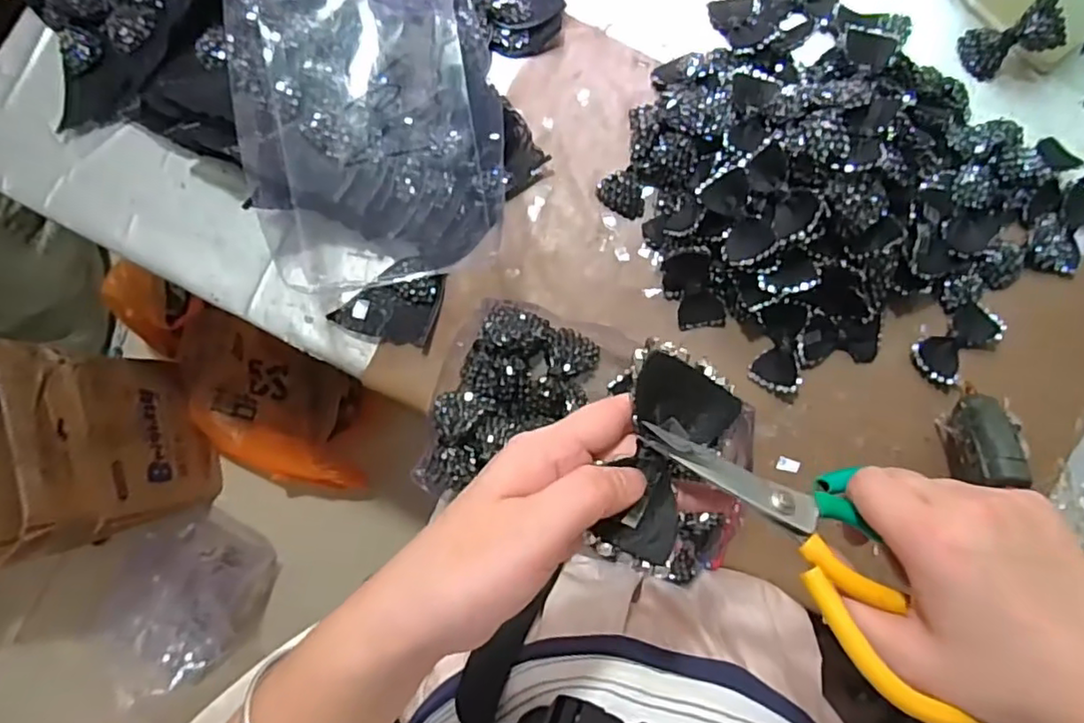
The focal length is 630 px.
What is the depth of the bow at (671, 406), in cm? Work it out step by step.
Opposite edges: (688, 358), (658, 574)
Physical size ≈ 9.3 cm
Size in the image = √((688 - 658)² + (574 - 358)²) = 218 px
Depth = focal length × physical size / size in the image = 630 × 9.3 / 218 = 26.9 cm
